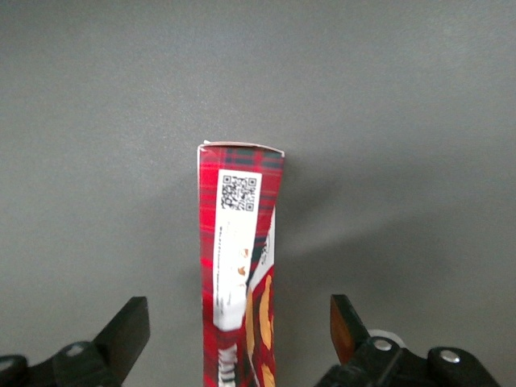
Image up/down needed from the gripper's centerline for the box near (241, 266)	up
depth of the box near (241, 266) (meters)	0.14
